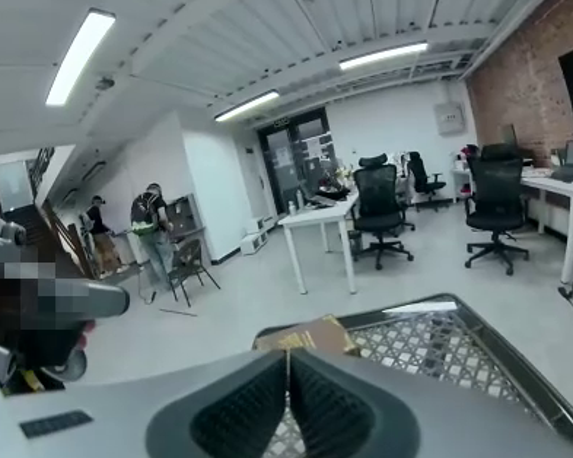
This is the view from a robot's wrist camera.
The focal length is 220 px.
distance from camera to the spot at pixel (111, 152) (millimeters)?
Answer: Roughly 4052 millimeters.
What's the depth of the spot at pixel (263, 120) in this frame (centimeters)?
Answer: I'd say 478.8 centimeters.
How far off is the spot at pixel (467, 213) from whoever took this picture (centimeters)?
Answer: The spot at pixel (467, 213) sits about 176.7 centimeters away.
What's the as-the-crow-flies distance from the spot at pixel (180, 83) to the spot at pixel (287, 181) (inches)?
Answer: About 131.8 inches.
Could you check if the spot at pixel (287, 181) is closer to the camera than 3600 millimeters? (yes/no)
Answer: no
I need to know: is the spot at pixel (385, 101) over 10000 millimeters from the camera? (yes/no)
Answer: no
